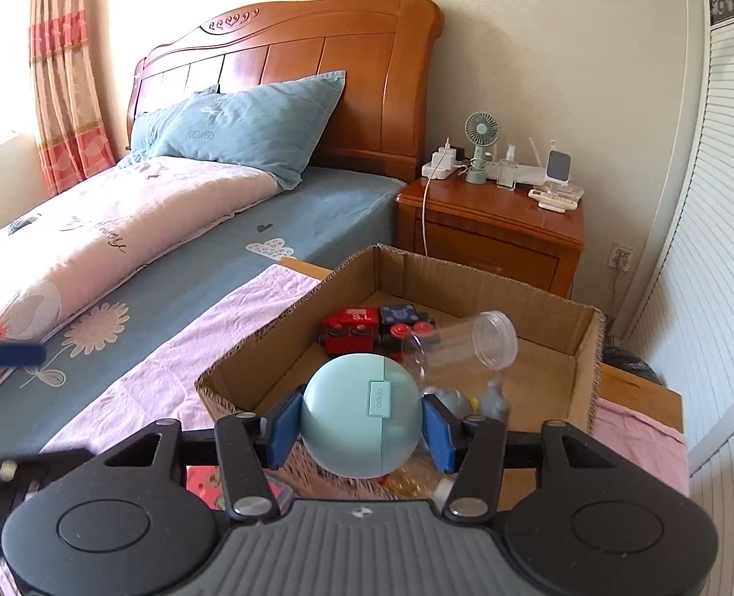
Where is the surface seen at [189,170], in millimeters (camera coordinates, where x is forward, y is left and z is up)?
(889, 490, 361)

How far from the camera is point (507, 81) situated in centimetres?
92.3

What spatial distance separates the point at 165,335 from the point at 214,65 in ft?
4.345

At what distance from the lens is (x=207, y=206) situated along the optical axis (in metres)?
0.765

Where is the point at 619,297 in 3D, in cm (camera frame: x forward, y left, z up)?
(108.5, -90.5, 1.3)

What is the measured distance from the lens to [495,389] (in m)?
0.245

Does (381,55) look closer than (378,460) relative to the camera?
No

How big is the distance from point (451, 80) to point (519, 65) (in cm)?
22.9

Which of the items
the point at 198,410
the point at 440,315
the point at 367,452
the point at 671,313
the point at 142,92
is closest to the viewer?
the point at 367,452

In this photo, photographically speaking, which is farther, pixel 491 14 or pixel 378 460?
pixel 491 14

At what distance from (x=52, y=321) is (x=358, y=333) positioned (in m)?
0.565

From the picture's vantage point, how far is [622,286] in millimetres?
1060

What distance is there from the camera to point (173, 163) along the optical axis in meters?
0.958

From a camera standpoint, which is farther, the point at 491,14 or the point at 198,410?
the point at 491,14

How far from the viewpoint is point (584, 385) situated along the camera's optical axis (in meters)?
0.256

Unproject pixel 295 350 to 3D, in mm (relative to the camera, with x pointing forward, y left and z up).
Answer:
(324, 64, -47)

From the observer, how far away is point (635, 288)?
102.0 centimetres

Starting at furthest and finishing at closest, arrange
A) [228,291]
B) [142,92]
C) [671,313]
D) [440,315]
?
1. [142,92]
2. [671,313]
3. [228,291]
4. [440,315]

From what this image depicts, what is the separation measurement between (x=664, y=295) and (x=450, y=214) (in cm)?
70.8

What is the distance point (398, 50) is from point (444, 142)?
34.2 cm

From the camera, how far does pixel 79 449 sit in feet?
0.818

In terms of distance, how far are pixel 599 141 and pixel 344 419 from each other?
1172mm

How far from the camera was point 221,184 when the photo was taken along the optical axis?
79.9 cm
